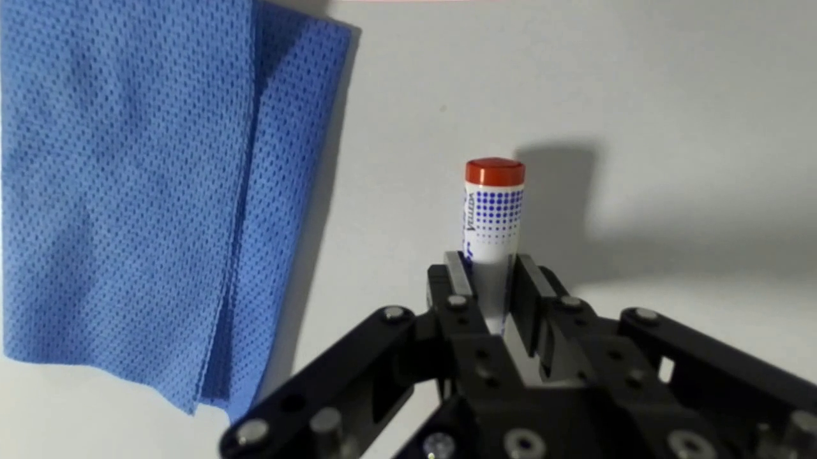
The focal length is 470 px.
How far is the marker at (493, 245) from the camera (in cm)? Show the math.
Actual size ≈ 1.9 cm
Edges: (462, 243), (517, 247)
Size in the image = √((517 − 462)² + (247 − 243)²) = 55 px
Distance = focal length × actual size ÷ size in the image = 470 × 1.9 ÷ 55 = 16.2 cm
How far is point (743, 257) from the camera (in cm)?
17.7
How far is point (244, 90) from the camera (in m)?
0.174
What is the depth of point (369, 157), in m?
0.185
